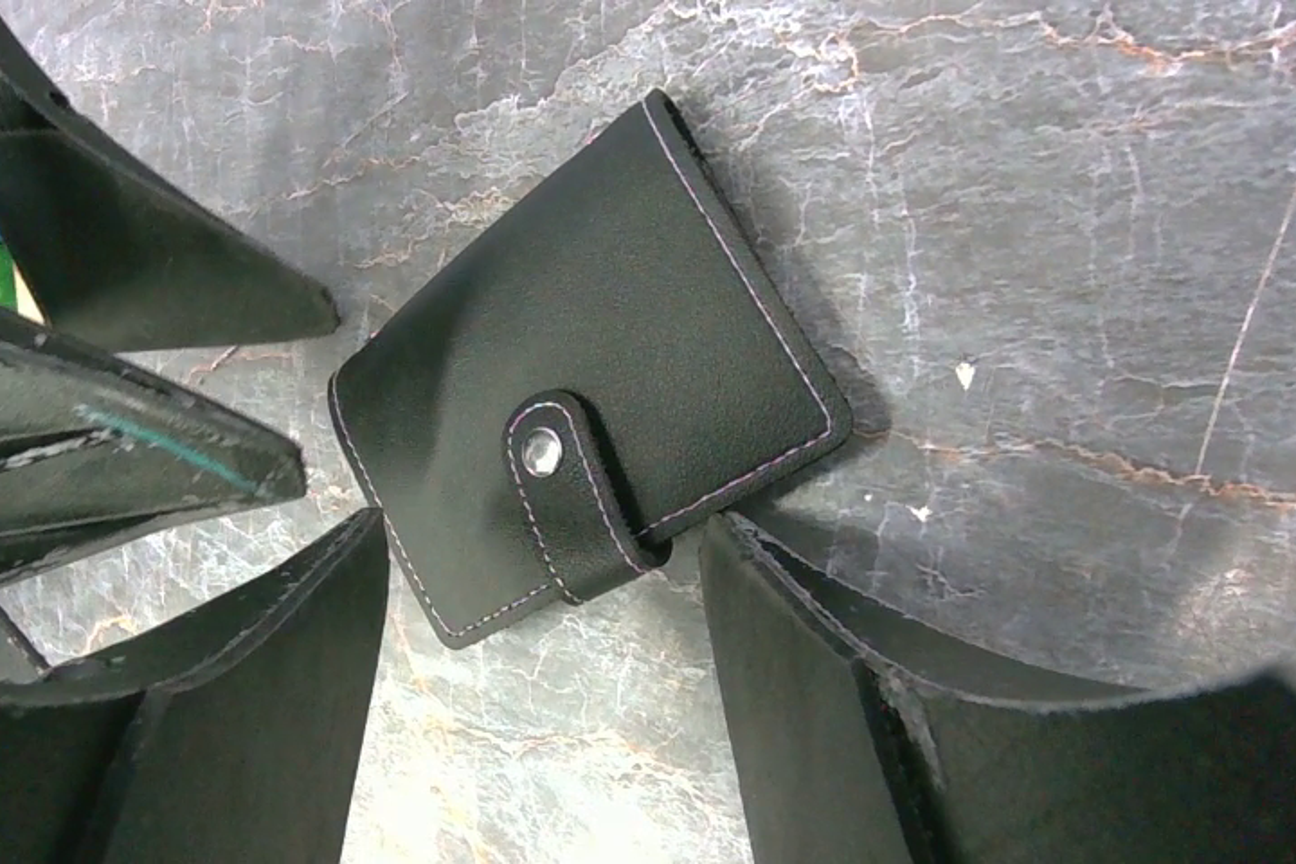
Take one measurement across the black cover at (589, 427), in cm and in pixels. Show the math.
Real size ≈ 7.7 cm
Opposite edges: (480, 237), (664, 557)
Size in the image = √((664 - 480)² + (557 - 237)²) = 369 px
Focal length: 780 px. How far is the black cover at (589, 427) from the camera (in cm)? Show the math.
Depth = focal length · real size / size in the image = 780 · 7.7 / 369 = 16.3 cm
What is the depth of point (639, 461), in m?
0.146
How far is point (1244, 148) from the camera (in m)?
0.107
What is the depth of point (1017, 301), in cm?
12.3
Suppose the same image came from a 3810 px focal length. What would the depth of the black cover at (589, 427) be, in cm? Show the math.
Depth = focal length · real size / size in the image = 3810 · 7.7 / 369 = 79.5 cm
